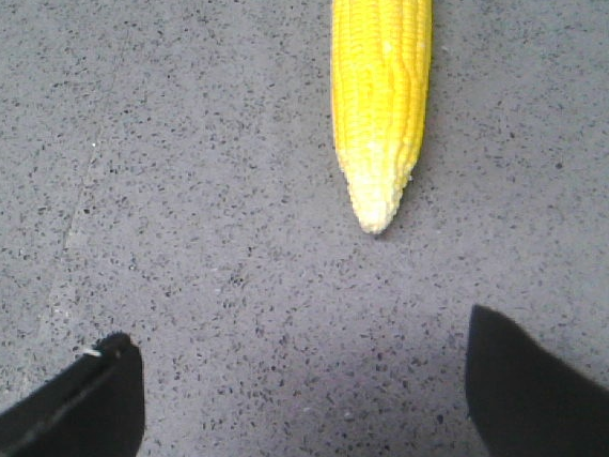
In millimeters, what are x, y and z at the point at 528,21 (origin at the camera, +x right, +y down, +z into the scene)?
(130, -119, 308)

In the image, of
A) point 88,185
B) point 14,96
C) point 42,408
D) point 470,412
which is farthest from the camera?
point 14,96

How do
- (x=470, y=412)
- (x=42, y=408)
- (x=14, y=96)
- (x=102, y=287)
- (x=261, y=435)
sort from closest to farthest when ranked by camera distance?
(x=42, y=408)
(x=470, y=412)
(x=261, y=435)
(x=102, y=287)
(x=14, y=96)

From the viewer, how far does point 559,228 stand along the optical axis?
25.1 cm

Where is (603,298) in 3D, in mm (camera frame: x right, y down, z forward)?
(132, 31, 237)

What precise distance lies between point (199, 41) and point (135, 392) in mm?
242

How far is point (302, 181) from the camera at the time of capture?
0.865ft

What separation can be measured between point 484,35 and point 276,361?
8.55 inches

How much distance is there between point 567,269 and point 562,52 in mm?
131

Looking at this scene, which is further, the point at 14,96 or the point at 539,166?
the point at 14,96

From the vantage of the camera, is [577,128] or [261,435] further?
[577,128]

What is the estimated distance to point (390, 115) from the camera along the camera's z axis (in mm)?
232

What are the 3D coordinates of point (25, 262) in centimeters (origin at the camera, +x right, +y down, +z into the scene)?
(-13.0, 1.6, 24.6)

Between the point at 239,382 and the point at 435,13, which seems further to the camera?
the point at 435,13

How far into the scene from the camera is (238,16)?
1.023ft

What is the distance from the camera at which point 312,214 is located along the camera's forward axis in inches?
10.06

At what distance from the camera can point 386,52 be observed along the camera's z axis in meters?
0.24

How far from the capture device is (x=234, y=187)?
0.26 m

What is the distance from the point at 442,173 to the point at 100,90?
18.9 centimetres

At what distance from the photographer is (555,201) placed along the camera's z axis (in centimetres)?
25.7

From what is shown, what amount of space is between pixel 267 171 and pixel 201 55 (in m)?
0.09

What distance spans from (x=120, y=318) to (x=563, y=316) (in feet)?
0.64

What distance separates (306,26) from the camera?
30.9cm
